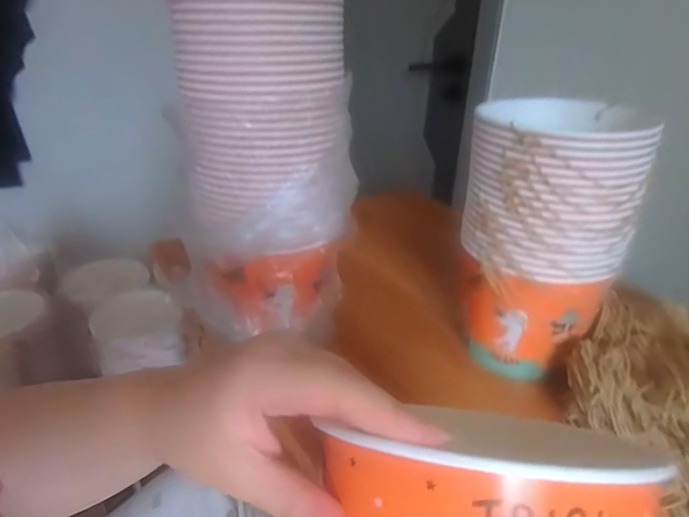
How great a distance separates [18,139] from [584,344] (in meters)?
1.81

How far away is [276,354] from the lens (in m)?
0.20

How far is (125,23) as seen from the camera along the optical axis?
158.0 centimetres

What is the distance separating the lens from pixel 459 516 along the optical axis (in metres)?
0.17

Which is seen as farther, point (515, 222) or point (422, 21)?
point (422, 21)

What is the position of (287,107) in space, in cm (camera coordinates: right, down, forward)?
(-5.1, -13.5, 43.9)

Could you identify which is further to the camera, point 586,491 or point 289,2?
point 289,2

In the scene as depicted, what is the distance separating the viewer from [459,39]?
1171mm

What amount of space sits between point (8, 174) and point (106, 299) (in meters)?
0.98

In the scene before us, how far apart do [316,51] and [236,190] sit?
0.479ft

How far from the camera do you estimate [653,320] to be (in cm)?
47.2

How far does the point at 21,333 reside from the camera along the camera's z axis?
86.1 centimetres

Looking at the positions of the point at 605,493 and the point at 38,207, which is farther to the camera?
the point at 38,207

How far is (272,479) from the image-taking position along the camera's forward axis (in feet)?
0.66

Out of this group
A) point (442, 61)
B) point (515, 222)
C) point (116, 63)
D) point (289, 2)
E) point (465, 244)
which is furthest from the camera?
point (116, 63)

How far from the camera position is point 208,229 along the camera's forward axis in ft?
1.61

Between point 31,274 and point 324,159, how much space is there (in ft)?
3.12

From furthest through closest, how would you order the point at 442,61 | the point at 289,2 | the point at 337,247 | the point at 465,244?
1. the point at 442,61
2. the point at 337,247
3. the point at 465,244
4. the point at 289,2

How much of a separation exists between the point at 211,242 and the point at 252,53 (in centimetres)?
18.3

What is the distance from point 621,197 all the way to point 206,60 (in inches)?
14.87

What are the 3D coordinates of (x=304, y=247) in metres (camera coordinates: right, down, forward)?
(-0.041, -0.012, 0.502)

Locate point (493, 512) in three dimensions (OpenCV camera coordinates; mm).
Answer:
(52, 88, 168)

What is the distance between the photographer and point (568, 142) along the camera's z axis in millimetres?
408
